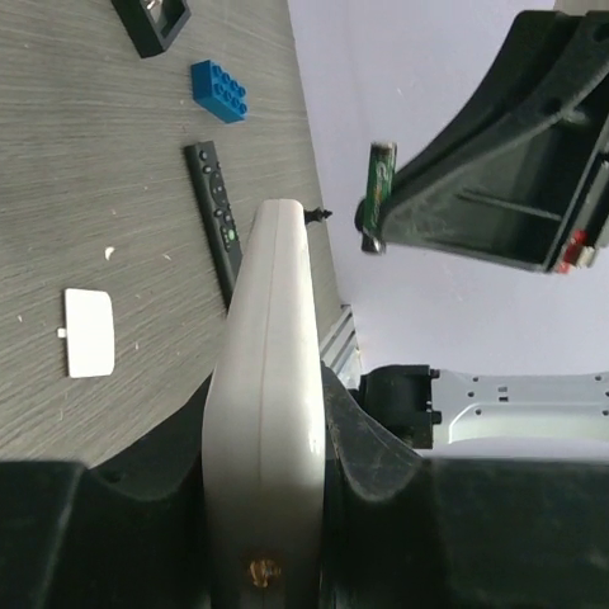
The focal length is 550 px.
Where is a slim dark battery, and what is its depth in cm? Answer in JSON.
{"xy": [382, 149], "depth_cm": 19.7}
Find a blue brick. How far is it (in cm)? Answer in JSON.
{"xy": [218, 91], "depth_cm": 45.9}
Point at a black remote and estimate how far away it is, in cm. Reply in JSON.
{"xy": [203, 165], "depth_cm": 44.2}
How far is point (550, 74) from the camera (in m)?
0.208
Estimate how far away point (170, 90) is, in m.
0.430
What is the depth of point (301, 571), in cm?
7.2
